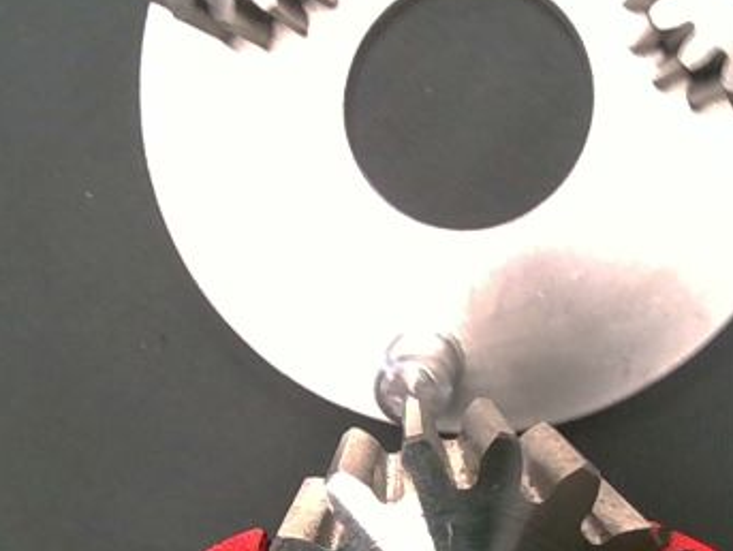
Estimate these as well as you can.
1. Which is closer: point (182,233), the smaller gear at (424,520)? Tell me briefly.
Going with the smaller gear at (424,520).
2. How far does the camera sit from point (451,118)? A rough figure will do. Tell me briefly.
170 millimeters, roughly.
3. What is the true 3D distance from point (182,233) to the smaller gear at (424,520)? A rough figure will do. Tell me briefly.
About 114 millimeters, straight-line.
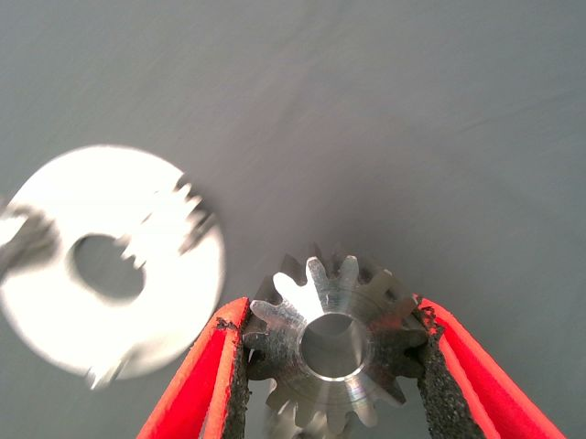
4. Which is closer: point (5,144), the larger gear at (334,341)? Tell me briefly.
Going with the larger gear at (334,341).
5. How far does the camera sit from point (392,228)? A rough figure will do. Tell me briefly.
210 millimeters, roughly.
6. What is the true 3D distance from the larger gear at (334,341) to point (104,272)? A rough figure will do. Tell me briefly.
About 174 millimeters, straight-line.
